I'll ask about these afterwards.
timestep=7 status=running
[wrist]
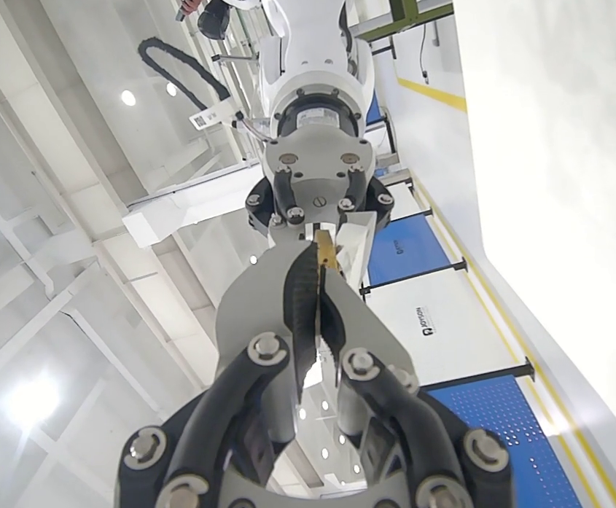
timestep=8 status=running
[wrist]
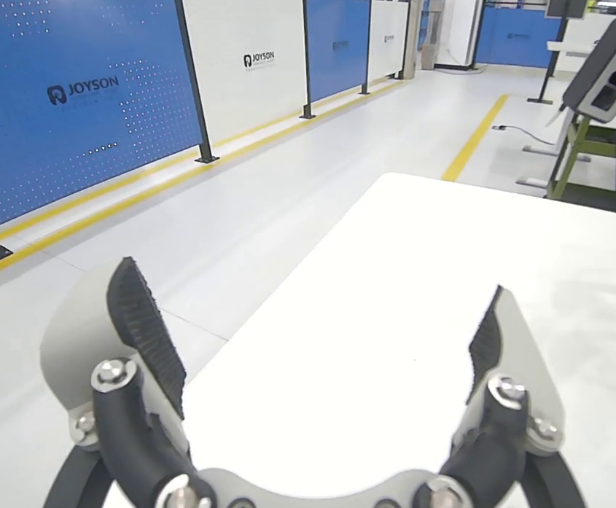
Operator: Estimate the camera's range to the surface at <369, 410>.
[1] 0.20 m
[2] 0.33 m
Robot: 2
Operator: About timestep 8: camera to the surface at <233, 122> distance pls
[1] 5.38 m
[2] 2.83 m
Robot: 2
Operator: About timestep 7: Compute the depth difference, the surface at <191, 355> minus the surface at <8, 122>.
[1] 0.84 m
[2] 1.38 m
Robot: 2
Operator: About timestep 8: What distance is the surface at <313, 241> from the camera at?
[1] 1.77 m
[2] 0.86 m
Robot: 1
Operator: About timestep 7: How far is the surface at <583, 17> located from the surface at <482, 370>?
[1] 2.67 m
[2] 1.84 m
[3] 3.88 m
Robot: 1
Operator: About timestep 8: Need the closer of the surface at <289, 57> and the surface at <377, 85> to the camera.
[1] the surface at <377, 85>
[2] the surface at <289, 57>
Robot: 2
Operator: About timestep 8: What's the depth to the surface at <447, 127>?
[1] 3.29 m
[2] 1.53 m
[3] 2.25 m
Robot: 1
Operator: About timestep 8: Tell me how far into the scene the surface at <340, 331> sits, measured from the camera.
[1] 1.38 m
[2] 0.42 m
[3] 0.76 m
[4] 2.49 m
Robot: 2
